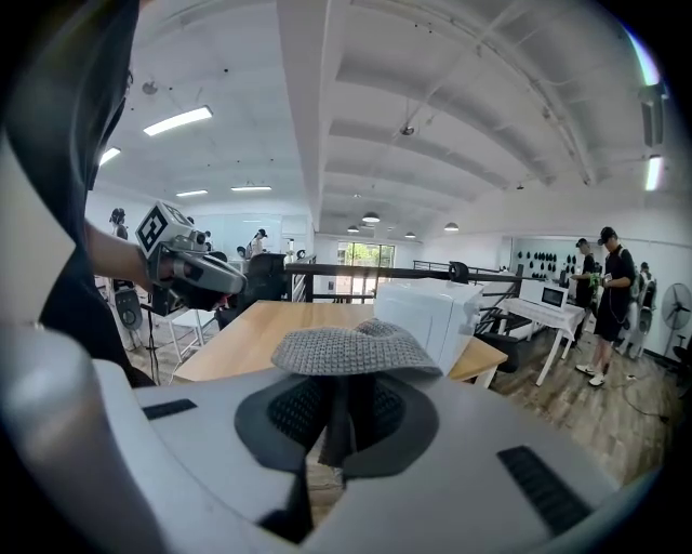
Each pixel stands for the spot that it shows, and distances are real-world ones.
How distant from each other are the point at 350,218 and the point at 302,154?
5373 mm

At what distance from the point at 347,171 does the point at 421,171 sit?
2113mm

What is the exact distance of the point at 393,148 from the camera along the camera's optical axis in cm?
325.3

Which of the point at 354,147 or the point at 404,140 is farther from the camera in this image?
the point at 354,147

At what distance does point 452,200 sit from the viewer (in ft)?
16.796

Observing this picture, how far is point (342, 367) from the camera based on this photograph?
70 millimetres

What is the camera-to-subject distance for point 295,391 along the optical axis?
0.210 feet

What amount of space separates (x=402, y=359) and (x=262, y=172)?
239.47 inches

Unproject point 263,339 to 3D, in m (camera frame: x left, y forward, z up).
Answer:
(0.335, 0.615, -0.260)

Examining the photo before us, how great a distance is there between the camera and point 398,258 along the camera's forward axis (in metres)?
6.975

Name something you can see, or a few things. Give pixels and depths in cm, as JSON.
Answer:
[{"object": "grey knitted cloth", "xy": [351, 352], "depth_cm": 7.5}]

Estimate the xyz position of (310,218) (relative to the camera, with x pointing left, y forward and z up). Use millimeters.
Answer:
(1202, 5635, 2090)

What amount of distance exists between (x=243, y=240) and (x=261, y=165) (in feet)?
8.679

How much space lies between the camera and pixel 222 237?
5.120 metres

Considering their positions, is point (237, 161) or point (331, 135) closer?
point (331, 135)

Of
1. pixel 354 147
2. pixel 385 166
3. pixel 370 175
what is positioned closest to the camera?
pixel 354 147

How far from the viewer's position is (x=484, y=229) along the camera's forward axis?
439.1 cm

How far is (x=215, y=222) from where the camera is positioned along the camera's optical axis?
16.422 ft
